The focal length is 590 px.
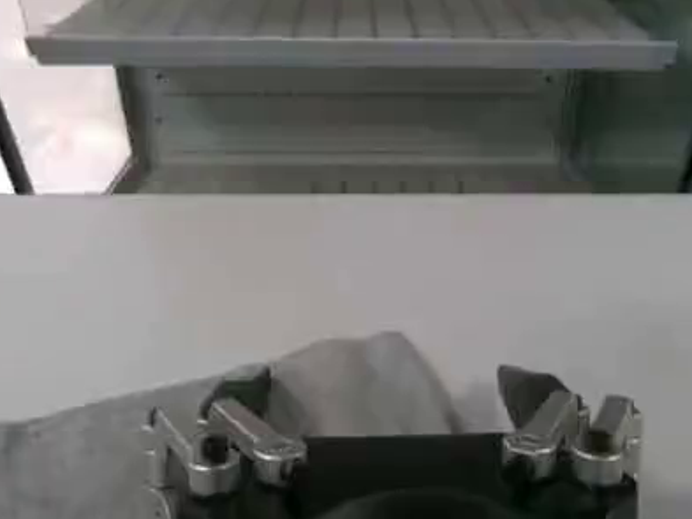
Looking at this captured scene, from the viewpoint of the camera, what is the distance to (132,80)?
1.192 metres

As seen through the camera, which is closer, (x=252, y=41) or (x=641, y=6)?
(x=252, y=41)

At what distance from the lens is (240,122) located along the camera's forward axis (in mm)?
1232

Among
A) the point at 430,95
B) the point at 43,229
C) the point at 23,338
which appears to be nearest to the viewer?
the point at 23,338

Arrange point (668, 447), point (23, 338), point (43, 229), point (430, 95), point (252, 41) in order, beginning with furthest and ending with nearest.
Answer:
point (430, 95) > point (252, 41) > point (43, 229) > point (23, 338) > point (668, 447)

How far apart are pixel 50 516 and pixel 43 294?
11.7 cm

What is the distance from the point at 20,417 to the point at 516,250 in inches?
8.95

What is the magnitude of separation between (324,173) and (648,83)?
640mm

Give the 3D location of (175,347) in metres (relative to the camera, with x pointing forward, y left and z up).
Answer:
(0.241, 0.069, -0.036)

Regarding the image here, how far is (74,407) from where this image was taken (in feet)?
0.712

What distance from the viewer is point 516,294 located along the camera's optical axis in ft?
0.870

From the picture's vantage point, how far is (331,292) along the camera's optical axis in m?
0.268

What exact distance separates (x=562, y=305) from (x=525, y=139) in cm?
105.2

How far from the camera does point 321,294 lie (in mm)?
267

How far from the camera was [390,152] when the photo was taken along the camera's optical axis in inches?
49.48

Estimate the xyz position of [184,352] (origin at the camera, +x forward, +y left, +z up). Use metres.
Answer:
(0.239, 0.065, -0.038)

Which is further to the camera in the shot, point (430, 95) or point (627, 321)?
point (430, 95)

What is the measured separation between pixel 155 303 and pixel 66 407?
61 mm

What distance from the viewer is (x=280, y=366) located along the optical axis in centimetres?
23.2

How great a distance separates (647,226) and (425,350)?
16.1 centimetres

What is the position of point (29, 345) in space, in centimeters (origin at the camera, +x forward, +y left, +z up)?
(24.3, 12.9, -3.5)

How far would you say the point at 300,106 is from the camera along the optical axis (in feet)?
3.968

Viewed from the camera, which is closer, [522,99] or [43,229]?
[43,229]
